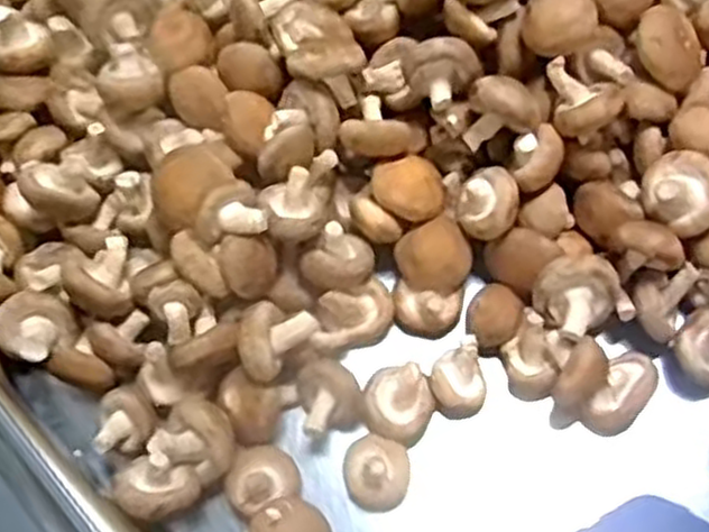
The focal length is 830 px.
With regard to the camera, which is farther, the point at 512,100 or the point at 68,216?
the point at 68,216

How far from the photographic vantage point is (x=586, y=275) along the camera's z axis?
19.85 inches

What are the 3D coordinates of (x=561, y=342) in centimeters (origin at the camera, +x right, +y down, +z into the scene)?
(13.0, 4.9, 50.5)

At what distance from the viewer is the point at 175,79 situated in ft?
1.94

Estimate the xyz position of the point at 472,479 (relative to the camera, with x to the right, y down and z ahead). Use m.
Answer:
(0.148, 0.266, 0.997)

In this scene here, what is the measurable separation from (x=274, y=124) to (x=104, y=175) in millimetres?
141

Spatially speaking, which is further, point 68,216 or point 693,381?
point 68,216

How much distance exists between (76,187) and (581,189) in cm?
33.5

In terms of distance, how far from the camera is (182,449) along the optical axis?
50.0cm

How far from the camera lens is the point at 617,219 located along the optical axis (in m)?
0.53

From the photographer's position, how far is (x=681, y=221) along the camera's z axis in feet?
1.66

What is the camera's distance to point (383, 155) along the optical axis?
0.55 metres

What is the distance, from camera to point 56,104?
0.62 meters

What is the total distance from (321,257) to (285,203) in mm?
40

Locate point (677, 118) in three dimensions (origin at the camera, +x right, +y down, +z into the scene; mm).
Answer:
(213, -96, 535)

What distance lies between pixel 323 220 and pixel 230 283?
0.07 m

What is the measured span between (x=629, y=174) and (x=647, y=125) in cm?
3.8

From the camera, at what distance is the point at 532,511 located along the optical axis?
0.98m

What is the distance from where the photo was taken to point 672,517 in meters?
0.38

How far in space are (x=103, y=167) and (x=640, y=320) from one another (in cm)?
38.3
